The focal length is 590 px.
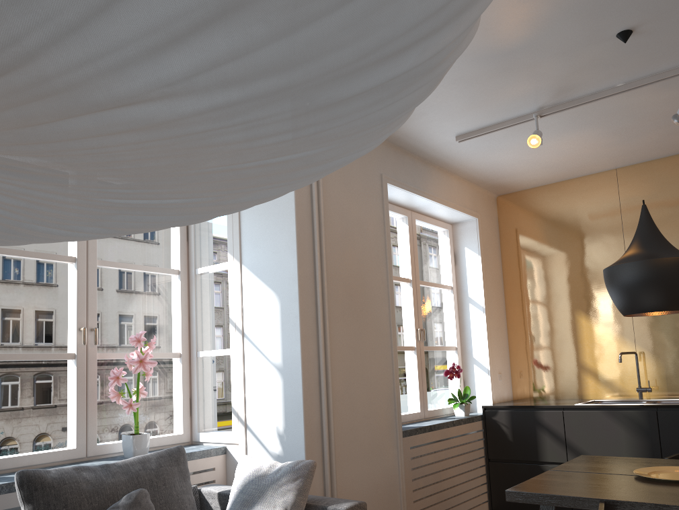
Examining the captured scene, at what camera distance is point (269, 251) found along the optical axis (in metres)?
3.44

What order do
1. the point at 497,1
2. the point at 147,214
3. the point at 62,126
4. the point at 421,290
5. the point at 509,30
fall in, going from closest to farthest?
1. the point at 62,126
2. the point at 147,214
3. the point at 497,1
4. the point at 509,30
5. the point at 421,290

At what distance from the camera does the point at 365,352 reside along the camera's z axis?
365cm

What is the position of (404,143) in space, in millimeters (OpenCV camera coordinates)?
(457, -780, 4264)

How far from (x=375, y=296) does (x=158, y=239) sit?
51049 millimetres

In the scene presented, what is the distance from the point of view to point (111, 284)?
50051 millimetres

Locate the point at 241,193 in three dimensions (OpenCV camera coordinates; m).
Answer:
(-0.14, -0.09, 0.84)

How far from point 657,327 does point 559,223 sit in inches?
46.6

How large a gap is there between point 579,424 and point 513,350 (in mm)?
1174

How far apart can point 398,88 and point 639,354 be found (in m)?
4.79

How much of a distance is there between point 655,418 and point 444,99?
8.42 feet

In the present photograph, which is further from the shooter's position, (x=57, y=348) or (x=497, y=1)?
(x=57, y=348)

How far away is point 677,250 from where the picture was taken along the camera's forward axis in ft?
8.78

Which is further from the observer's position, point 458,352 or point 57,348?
point 57,348

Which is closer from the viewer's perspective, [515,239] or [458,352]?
[458,352]

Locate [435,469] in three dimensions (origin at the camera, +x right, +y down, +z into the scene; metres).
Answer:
(0.68, 1.51, 4.07)

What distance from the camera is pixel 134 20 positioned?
0.43 m

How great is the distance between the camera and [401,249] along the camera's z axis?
27.4 meters

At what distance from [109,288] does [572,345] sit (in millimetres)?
49769

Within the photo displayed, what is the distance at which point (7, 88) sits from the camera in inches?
18.8

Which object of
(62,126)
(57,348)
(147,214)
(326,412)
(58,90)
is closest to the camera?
(58,90)

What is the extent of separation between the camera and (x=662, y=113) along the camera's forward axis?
3.97 meters

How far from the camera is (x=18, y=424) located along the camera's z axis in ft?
147
